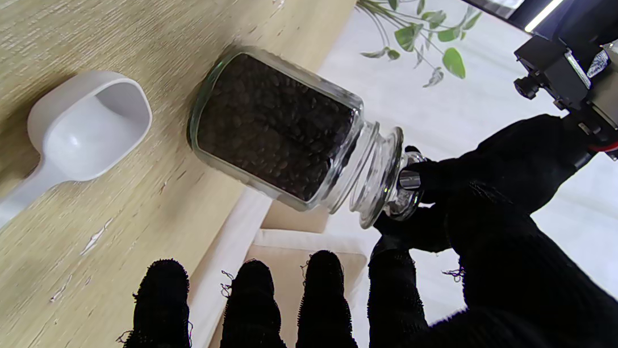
The 3D distance between the jar located at (274, 129) and the white scoop located at (90, 124) comes to 5 inches.
The depth of the lid located at (388, 184) is 10 inches.
Relative to the camera, the white scoop located at (90, 124) sits at a depth of 5 inches.
Along the camera's viewing axis, the jar located at (274, 129) is 9 inches out.
From the lens, the point at (184, 44) is about 8 inches away.
